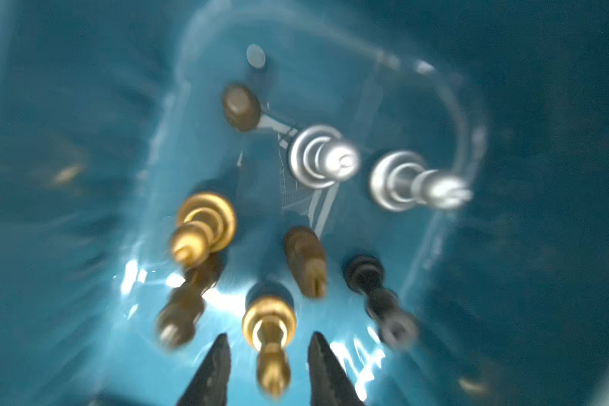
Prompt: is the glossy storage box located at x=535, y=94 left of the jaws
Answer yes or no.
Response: no

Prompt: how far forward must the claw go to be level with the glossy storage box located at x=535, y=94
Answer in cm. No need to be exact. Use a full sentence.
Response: The forward offset of the glossy storage box located at x=535, y=94 from the gripper's fingertips along the approach axis is 4cm.

